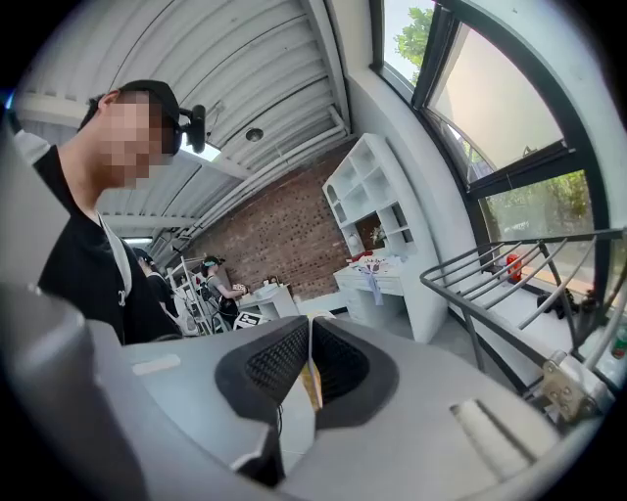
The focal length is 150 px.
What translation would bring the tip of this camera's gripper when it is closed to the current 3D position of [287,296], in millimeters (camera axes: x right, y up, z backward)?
(-424, -783, -2206)

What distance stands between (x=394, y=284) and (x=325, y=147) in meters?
2.045

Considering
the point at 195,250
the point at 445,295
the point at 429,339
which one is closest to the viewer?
the point at 445,295

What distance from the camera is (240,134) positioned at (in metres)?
1.528

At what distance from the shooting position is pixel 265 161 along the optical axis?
7.482 feet

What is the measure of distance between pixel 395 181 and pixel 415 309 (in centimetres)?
102.1

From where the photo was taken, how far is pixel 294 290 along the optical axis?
2.459 metres

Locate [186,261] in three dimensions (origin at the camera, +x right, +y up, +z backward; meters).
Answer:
(-2.588, -0.345, -2.447)

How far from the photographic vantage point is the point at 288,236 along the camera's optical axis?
7.867 feet

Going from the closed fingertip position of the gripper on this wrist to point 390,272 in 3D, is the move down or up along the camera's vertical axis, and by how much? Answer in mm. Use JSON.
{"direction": "down", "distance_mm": 145}

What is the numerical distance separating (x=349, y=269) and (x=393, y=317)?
0.834m

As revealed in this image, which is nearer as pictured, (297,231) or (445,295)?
(445,295)

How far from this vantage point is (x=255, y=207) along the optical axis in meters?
2.530

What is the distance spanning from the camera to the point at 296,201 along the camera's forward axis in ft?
7.577

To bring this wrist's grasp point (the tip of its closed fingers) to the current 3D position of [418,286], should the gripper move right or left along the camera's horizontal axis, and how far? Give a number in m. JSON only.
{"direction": "right", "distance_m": 0.803}

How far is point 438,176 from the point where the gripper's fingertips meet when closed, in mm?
1321

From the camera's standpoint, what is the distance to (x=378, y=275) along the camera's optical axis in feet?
3.531

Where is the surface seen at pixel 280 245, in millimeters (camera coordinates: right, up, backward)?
(-562, -4, -2451)

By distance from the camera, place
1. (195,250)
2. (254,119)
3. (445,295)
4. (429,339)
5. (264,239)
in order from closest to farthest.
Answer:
(445,295) < (429,339) < (254,119) < (264,239) < (195,250)

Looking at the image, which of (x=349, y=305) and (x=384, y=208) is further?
(x=349, y=305)

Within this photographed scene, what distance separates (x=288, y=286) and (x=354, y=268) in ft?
4.720

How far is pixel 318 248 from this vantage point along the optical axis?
2280 millimetres

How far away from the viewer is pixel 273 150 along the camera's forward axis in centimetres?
207.8

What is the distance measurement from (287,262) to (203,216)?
1875mm

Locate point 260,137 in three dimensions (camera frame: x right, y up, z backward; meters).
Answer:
(-0.577, 1.154, -1.327)

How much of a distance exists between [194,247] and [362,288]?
3.911m

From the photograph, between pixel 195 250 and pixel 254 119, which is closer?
pixel 254 119
